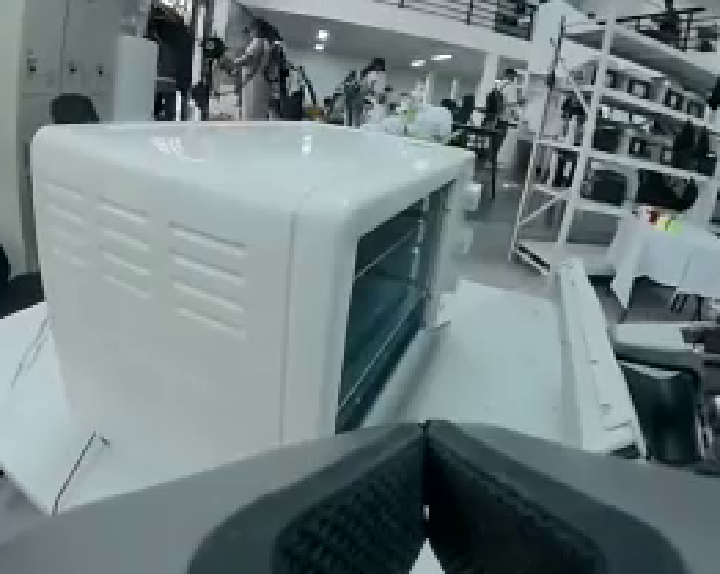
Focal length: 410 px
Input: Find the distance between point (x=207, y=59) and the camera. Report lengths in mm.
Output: Looks like 2989 millimetres.
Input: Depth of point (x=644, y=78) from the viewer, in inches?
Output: The camera is 93.3 inches from point (x=644, y=78).
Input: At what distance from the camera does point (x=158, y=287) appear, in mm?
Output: It's 229 millimetres away.
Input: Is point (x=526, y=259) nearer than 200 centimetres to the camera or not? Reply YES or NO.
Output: NO
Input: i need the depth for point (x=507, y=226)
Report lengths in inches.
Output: Close to 160.2 inches.
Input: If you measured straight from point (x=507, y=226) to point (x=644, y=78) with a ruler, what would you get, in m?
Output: 2.008 metres
